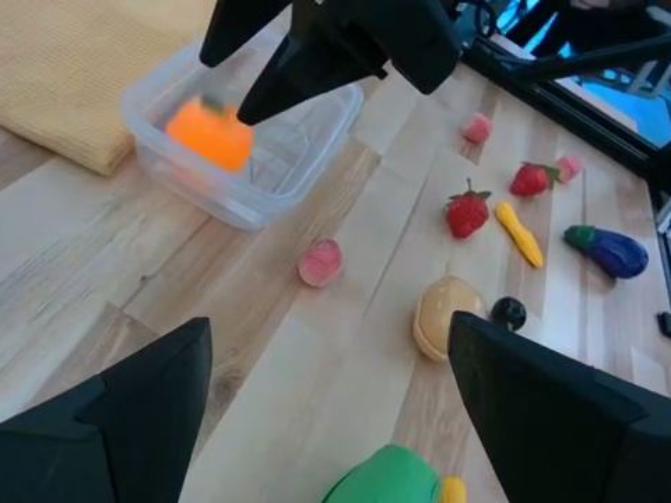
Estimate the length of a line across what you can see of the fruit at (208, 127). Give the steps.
True size ≈ 5.1 cm
Endpoints: (176, 109), (249, 150)
Size in the image = √((249 − 176)² + (150 − 109)²) = 84 px
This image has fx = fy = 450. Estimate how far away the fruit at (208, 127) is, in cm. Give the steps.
Depth = focal length × true size ÷ size in the image = 450 × 5.1 ÷ 84 = 27.3 cm
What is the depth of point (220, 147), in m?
0.274
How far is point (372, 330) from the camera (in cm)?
29.5
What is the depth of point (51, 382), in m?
0.210
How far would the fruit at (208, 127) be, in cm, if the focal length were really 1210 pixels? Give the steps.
Depth = focal length × true size ÷ size in the image = 1210 × 5.1 ÷ 84 = 73.5 cm
